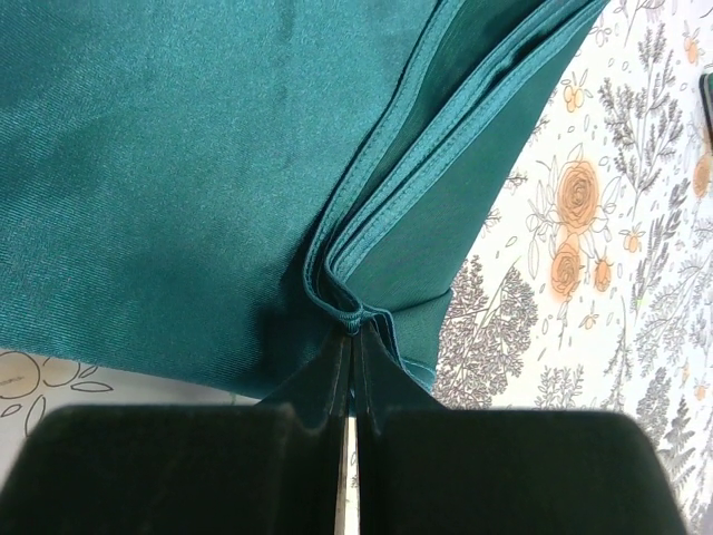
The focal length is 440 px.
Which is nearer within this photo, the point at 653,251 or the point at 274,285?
the point at 274,285

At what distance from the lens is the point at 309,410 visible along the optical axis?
74 millimetres

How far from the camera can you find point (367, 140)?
157 mm

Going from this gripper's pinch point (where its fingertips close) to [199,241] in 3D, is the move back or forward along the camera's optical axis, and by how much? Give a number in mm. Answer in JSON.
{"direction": "back", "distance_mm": 19}

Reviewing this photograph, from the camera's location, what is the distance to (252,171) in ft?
0.445

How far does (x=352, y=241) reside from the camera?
155 mm

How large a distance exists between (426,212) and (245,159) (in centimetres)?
7.2

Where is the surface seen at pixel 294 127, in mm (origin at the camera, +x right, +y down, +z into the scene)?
(-20, -47, 141)

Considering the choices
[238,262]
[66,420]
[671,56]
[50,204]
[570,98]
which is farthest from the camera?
[671,56]

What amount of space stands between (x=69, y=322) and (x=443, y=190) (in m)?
0.134

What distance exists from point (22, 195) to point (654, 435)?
40.7cm

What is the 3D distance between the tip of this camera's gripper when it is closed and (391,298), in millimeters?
25

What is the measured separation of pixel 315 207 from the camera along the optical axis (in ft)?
0.491

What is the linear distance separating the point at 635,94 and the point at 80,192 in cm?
29.1

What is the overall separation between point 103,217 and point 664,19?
0.329 metres

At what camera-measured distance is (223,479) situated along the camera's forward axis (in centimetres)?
3.0

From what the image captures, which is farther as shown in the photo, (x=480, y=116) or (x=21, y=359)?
(x=480, y=116)

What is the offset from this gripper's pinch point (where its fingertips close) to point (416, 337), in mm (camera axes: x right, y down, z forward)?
(25, 7, 27)

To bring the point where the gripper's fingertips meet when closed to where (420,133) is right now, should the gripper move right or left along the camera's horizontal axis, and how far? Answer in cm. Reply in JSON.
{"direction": "right", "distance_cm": 2.6}

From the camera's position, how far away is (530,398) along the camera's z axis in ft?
0.776

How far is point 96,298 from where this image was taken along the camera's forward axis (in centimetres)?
11.8

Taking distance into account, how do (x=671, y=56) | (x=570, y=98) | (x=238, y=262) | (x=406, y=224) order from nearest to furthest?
1. (x=238, y=262)
2. (x=406, y=224)
3. (x=570, y=98)
4. (x=671, y=56)

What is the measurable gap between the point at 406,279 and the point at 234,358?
2.77 inches

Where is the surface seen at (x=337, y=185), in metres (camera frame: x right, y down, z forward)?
(-0.007, -0.030, 0.153)

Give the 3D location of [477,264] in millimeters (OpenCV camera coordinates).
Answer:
(55, -4, 201)

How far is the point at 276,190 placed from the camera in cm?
14.1

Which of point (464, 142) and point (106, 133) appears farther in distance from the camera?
point (464, 142)
